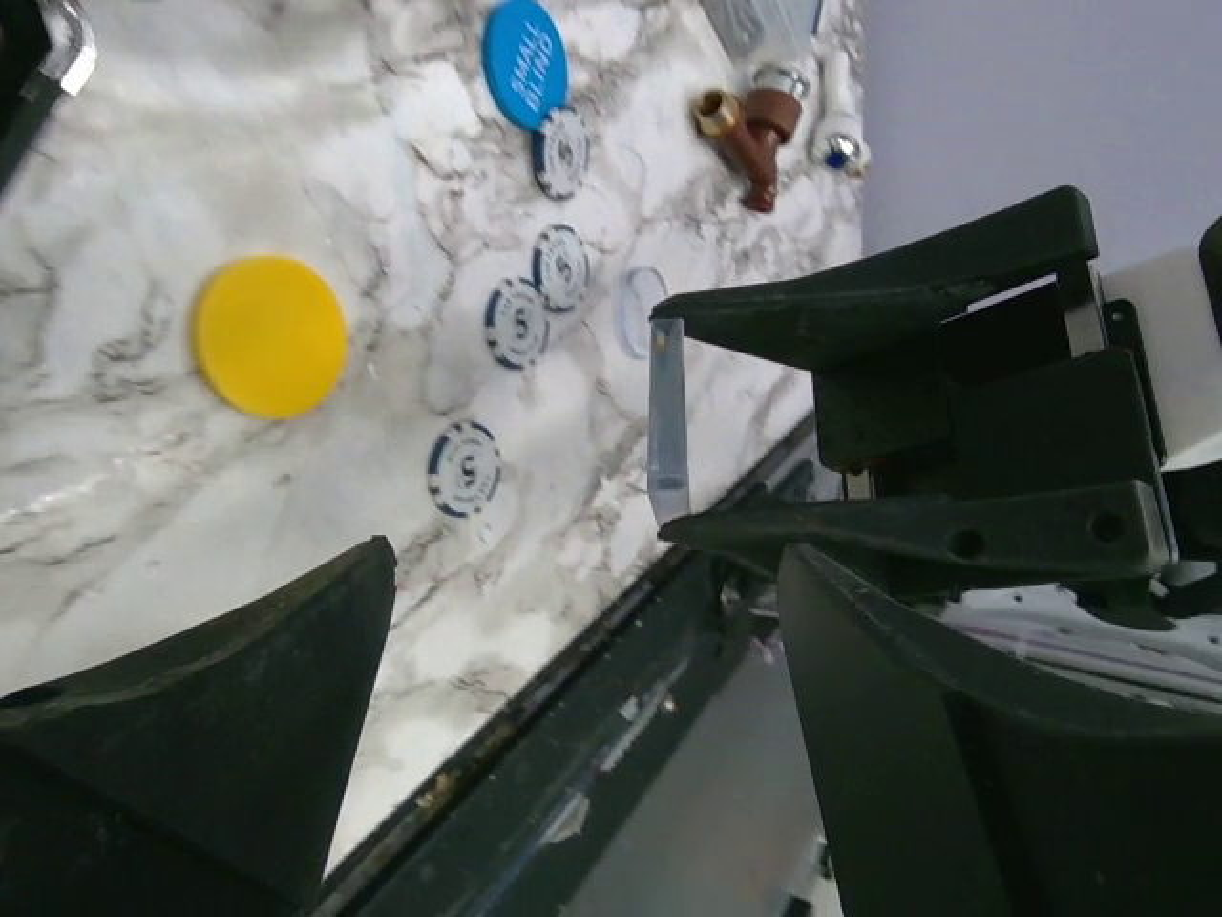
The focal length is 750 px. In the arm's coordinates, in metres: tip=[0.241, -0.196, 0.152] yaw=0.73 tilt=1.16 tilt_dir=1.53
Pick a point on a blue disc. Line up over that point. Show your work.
Blue disc: at (524, 48)
Where the gripper would land: (205, 494)
Gap right in the picture ≈ 0.139 m
Gap up in the picture ≈ 0.163 m
Picture right, in the arm's axes = (cos(yaw), sin(yaw)) = (cos(0.73), sin(0.73)) = (0.745, 0.667)
Picture up, in the arm's axes = (-sin(yaw), cos(yaw)) = (-0.667, 0.745)
Move = gap right * picture right + gap up * picture up = 0.139 * (0.745, 0.667) + 0.163 * (-0.667, 0.745) = (-0.005, 0.214) m
New position = tip + move = (0.241, -0.196) + (-0.005, 0.214) = (0.236, 0.018) m
Length of the move = sqrt((-0.005)^2 + 0.214^2) = 0.214 m
Already lined up (within 0.02 m)? 0.214 >= 0.02, so no
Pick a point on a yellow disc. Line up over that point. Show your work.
Yellow disc: at (270, 316)
Where the gripper would land: (205, 494)
Gap right in the picture ≈ 0.021 m
Gap up in the picture ≈ 0.052 m
Picture right, in the arm's axes = (cos(yaw), sin(yaw)) = (cos(0.73), sin(0.73)) = (0.745, 0.667)
Picture up, in the arm's axes = (-sin(yaw), cos(yaw)) = (-0.667, 0.745)
Move = gap right * picture right + gap up * picture up = 0.021 * (0.745, 0.667) + 0.052 * (-0.667, 0.745) = (-0.019, 0.053) m
New position = tip + move = (0.241, -0.196) + (-0.019, 0.053) = (0.222, -0.143) m
Length of the move = sqrt((-0.019)^2 + 0.053^2) = 0.056 m
Already lined up (within 0.02 m)? 0.056 >= 0.02, so no
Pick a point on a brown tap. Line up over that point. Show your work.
Brown tap: at (753, 125)
Where the gripper would land: (205, 494)
Gap right in the picture ≈ 0.353 m
Gap up in the picture ≈ 0.181 m
Picture right, in the arm's axes = (cos(yaw), sin(yaw)) = (cos(0.73), sin(0.73)) = (0.745, 0.667)
Picture up, in the arm's axes = (-sin(yaw), cos(yaw)) = (-0.667, 0.745)
Move = gap right * picture right + gap up * picture up = 0.353 * (0.745, 0.667) + 0.181 * (-0.667, 0.745) = (0.142, 0.370) m
New position = tip + move = (0.241, -0.196) + (0.142, 0.370) = (0.383, 0.174) m
Length of the move = sqrt(0.142^2 + 0.370^2) = 0.396 m
Already lined up (within 0.02 m)? 0.396 >= 0.02, so no
